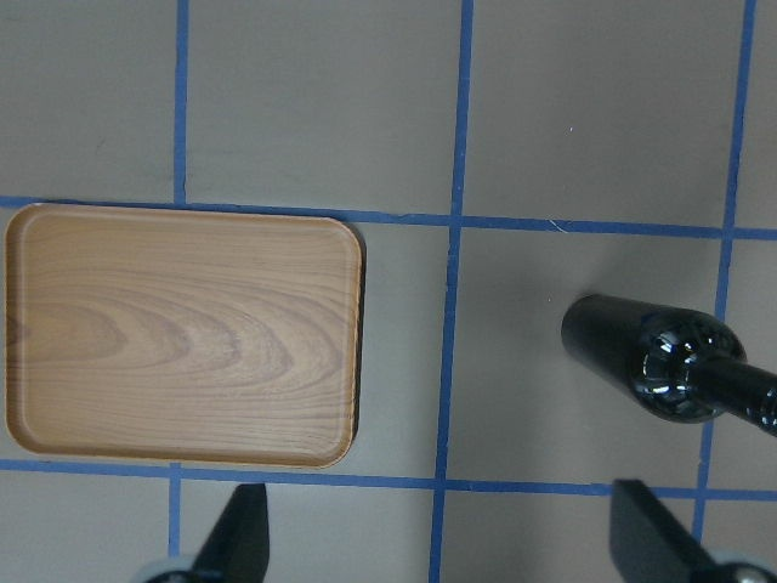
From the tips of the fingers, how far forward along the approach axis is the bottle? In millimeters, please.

~181 millimetres

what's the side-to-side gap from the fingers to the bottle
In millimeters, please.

157 millimetres right

